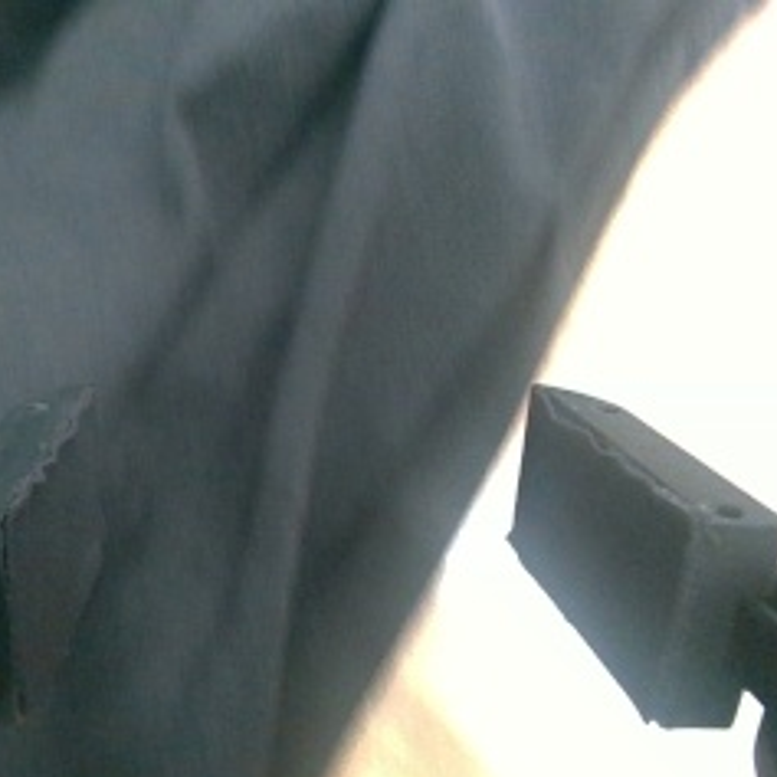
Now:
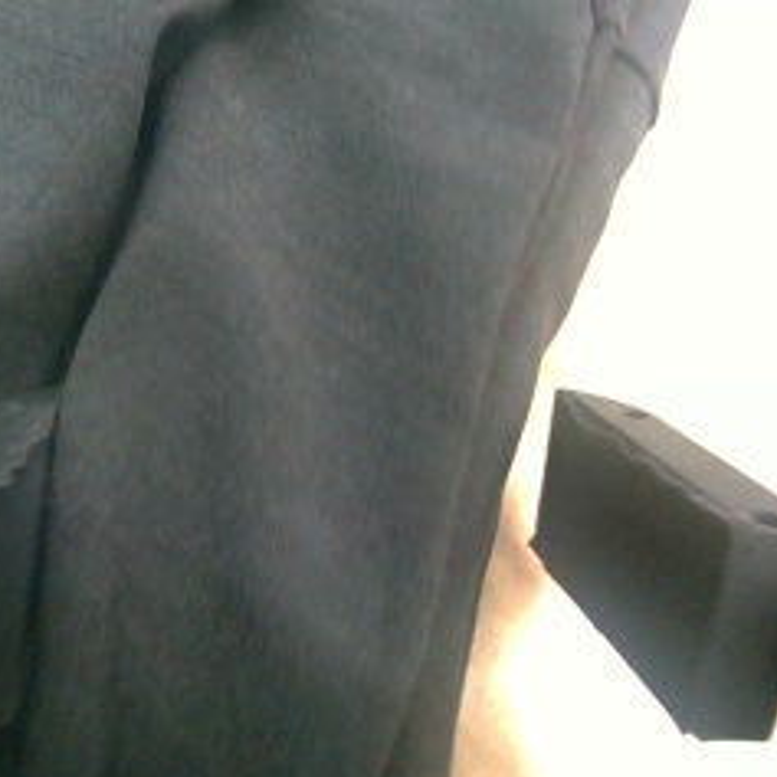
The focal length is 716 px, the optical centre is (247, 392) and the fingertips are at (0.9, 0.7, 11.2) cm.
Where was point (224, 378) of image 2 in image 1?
[580, 94]
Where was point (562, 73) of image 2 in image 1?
out of view
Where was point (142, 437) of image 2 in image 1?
[559, 116]
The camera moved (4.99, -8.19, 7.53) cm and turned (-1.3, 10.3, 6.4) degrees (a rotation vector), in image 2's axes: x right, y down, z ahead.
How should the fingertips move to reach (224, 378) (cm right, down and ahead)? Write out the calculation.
Match in image 1: (580, 94)
Lens distortion: small
Corrected for the turn = (580, 94) rotated by (1.3, -10.3, -6.4) degrees = (403, 66)
Shift in y = 66 - 378 = -312 px
Pixels from centre = 66 - 392 = -326 px
Depth = (focal length × move down - pixels from centre × move ahead) / shift = (716 × (-8.19) - (-326) × 7.53) / (-312) = (-5864.04 - (-2454.78)) / (-312) = -3409.26 / (-312) = 10.9 cm
Right of the camera = (x - centre x) × depth / focal length = (224 - 247) × 10.9 / 716 = -0.4 cm
Down from the camera = (y - centre y) × depth / focal length = (378 - 392) × 10.9 / 716 = -0.2 cm
Offset = (right, down, depth) - fingertips = (-0.4, -0.2, 10.9) - (0.9, 0.7, 11.2) = (-1.3, -0.9, -0.3) cm
Would the fingertips close on that exact spot? yes
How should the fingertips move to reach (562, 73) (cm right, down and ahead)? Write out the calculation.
Match in image 1: out of view, so can't triangulate
Depth by eye ≈ 13.9 cm
Right of the camera = (x - centre x) × depth / focal length = (562 - 247) × 13.9 / 716 = 6.1 cm
Down from the camera = (y - centre y) × depth / focal length = (73 - 392) × 13.9 / 716 = -6.2 cm
Offset = (right, down, depth) - fingertips = (6.1, -6.2, 13.9) - (0.9, 0.7, 11.2) = (5.2, -6.9, 2.7) cm
Would the fingertips close on that exact spot? no
